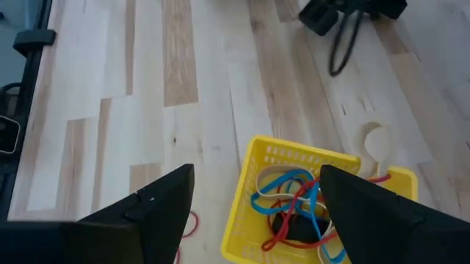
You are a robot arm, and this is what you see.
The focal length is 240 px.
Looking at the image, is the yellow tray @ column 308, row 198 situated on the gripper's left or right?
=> Right.
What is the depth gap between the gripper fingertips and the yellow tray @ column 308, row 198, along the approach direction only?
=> 4.1in forward.
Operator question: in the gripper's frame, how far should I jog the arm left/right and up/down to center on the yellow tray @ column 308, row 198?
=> 2.5in right; 3.5in down.
